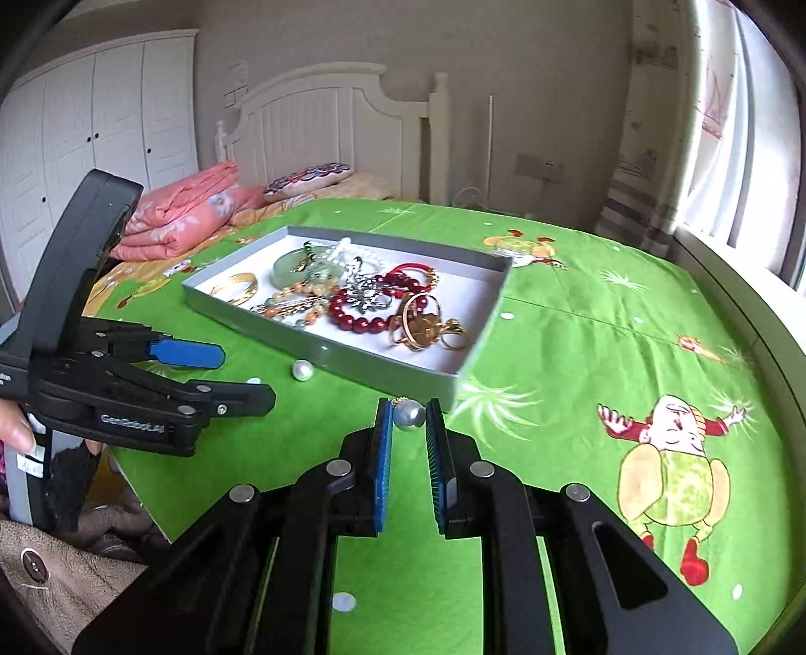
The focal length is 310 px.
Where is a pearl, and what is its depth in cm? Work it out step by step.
Location: (407, 414)
Endpoints: (409, 399), (409, 431)
Size in pixels = 431 - 399 = 32 px
Physical size ~ 1.3 cm
Depth = focal length * physical size / size in pixels = 310 * 1.3 / 32 = 12.6 cm
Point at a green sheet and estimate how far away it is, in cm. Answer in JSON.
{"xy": [583, 335], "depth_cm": 22.2}
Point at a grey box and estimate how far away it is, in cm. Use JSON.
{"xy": [390, 376], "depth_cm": 16.8}
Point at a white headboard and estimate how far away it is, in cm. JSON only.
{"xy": [323, 112], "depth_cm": 108.2}
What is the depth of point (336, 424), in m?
0.162
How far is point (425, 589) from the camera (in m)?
0.094
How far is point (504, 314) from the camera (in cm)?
24.7
